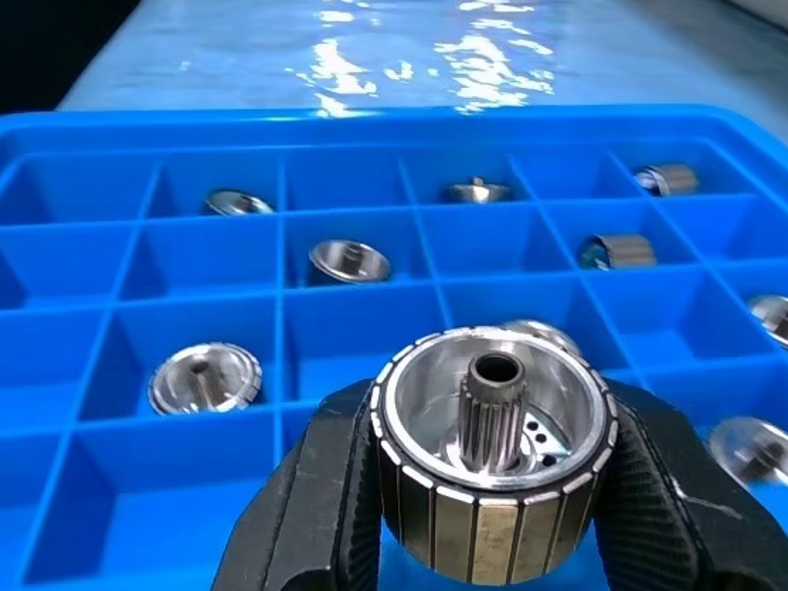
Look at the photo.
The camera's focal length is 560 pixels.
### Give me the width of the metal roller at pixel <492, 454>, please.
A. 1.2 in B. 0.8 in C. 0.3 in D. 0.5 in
A. 1.2 in

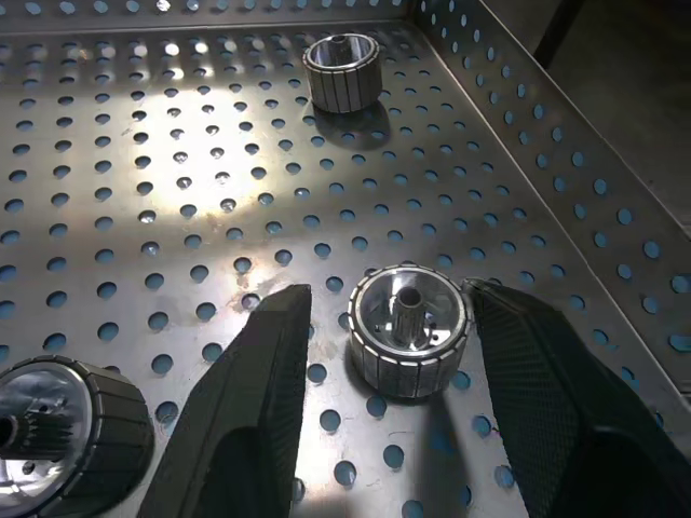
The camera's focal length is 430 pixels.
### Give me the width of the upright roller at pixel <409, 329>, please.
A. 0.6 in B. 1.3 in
B. 1.3 in

